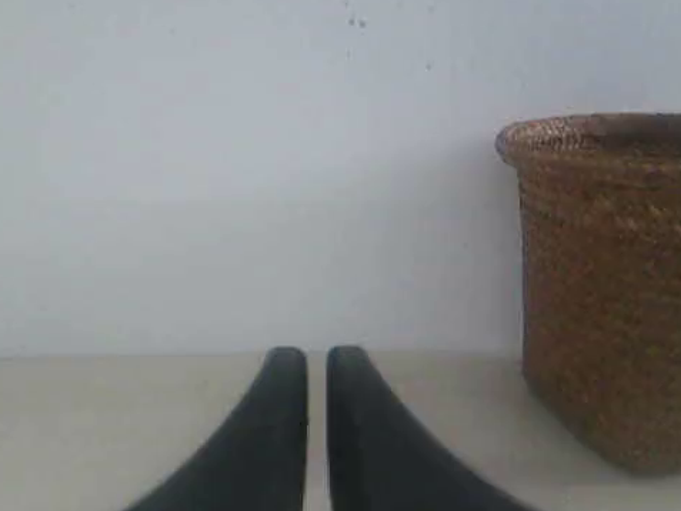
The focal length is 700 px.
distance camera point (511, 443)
0.564 metres
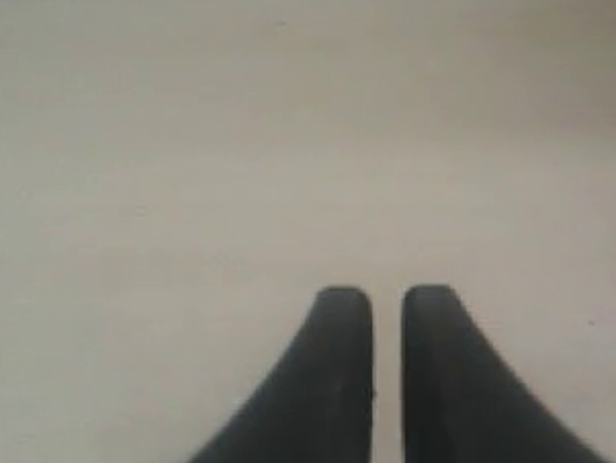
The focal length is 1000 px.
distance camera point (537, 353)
0.383 metres
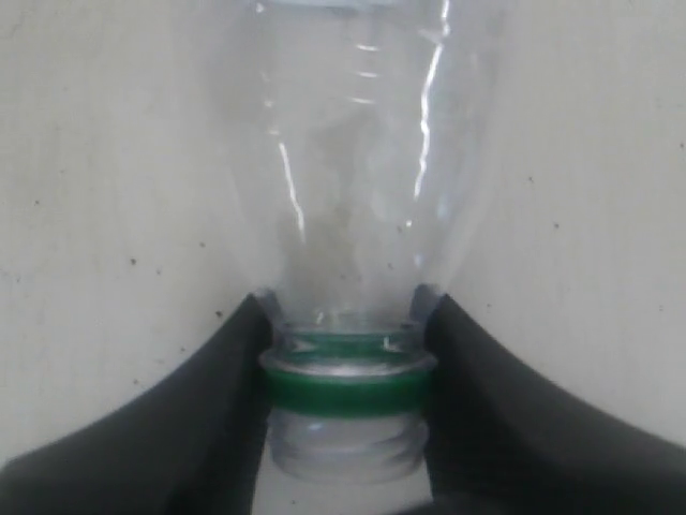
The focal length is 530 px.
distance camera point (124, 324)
0.128 metres
